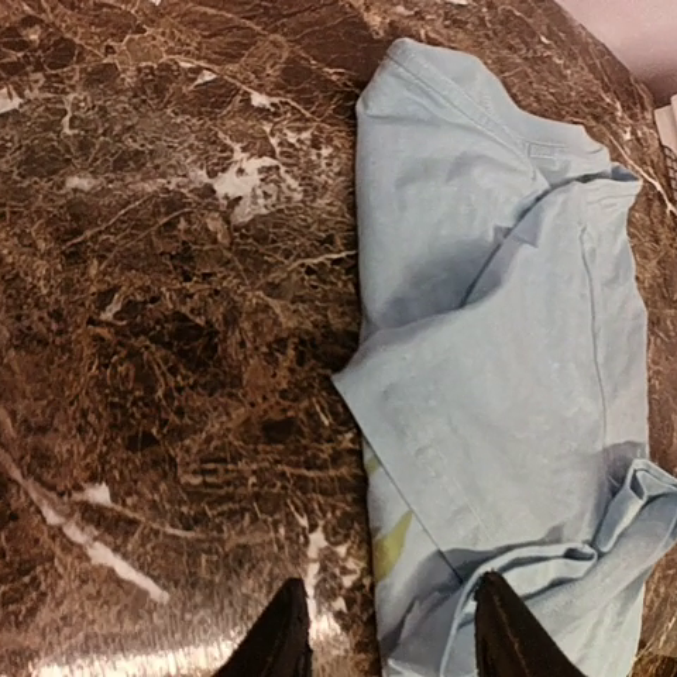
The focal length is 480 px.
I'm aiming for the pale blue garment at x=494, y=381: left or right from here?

right

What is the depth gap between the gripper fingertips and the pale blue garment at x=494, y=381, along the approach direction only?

4.5 inches

